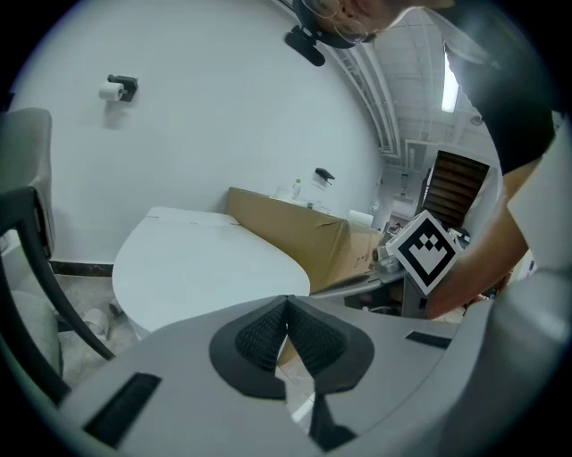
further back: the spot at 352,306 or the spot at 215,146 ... The spot at 215,146.
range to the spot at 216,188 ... 801 millimeters.
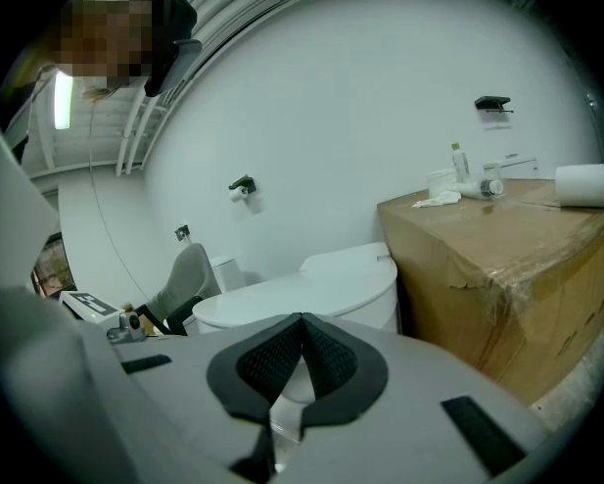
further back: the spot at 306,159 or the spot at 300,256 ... The spot at 300,256.
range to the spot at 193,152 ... 1119 millimeters.
